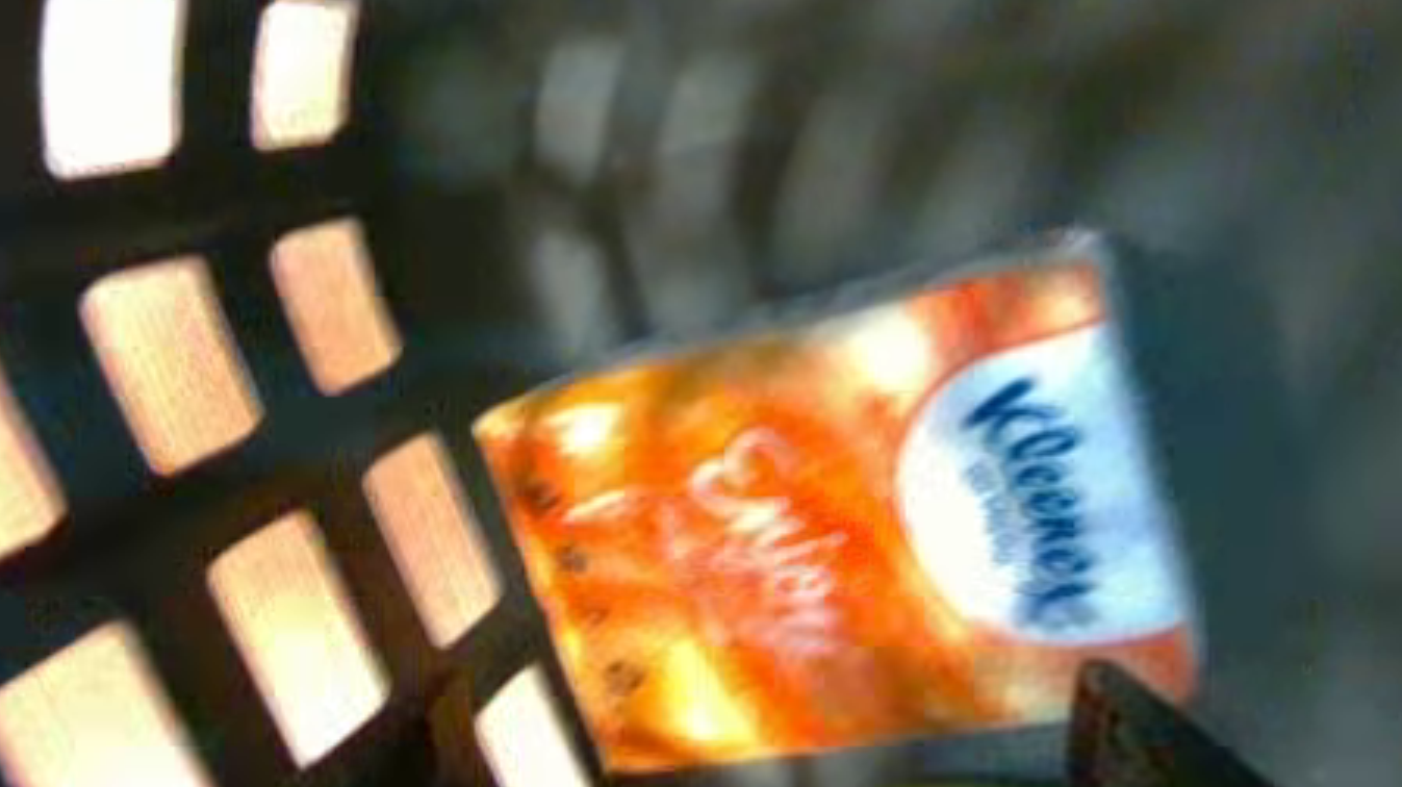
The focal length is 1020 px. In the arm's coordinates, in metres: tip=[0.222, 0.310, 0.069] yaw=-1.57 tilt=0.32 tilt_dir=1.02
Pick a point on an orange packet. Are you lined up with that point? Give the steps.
Orange packet: pixel (950, 485)
Going straight down, the gripper lands at: (827, 598)
Error right in the picture ≈ 0.013 m
Error up in the picture ≈ 0.015 m
Picture right, in the arm's axes = (cos(yaw), sin(yaw)) = (cos(-1.57), sin(-1.57)) = (0.001, -1.000)
Picture up, in the arm's axes = (-sin(yaw), cos(yaw)) = (1.000, 0.001)
Move = error right * picture right + error up * picture up = 0.013 * (0.001, -1.000) + 0.015 * (1.000, 0.001) = (0.015, -0.013) m
Goal = tip + move = (0.222, 0.310) + (0.015, -0.013) = (0.237, 0.297) m
Length of the move = sqrt(0.015^2 + (-0.013)^2) = 0.01985 m
Lined up (within 0.02 m)? 0.01985 < 0.02, so yes
